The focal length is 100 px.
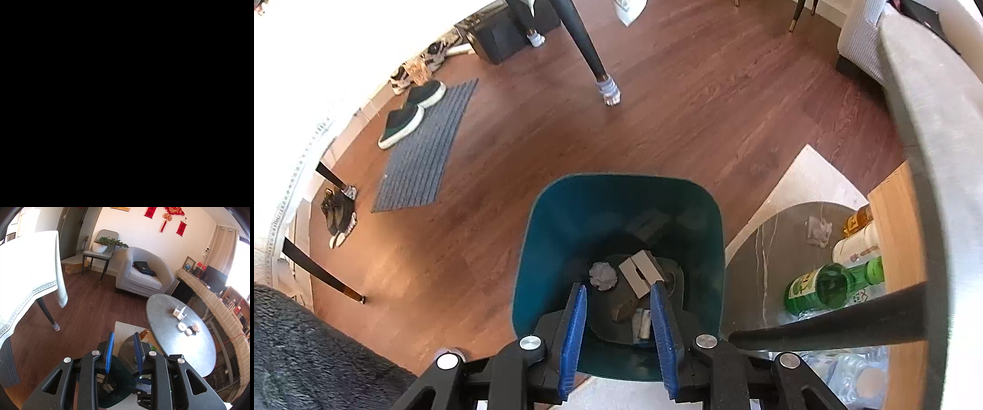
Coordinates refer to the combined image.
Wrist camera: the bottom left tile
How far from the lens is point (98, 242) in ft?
3.418

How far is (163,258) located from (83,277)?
57.25 inches

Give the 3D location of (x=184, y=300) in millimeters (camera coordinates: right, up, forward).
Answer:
(1242, 204, 1681)

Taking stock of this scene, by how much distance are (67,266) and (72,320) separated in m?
1.163

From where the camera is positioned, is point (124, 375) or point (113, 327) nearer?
point (124, 375)

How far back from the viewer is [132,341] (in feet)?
2.272

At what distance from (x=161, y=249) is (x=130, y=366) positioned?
1786 millimetres

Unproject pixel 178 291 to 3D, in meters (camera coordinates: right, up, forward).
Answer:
(1.021, 0.369, 1.573)

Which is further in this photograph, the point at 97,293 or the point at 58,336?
the point at 97,293

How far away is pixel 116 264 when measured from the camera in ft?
5.257

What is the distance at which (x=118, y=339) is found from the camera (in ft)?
2.698

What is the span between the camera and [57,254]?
305 mm

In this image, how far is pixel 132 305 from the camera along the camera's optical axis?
1.256 metres

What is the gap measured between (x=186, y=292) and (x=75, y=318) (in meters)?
1.866

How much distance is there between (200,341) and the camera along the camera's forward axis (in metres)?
0.327

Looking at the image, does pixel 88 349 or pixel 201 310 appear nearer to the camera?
pixel 88 349

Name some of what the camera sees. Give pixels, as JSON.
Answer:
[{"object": "red wall hangings", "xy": [150, 212]}]

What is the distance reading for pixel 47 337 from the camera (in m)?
0.578
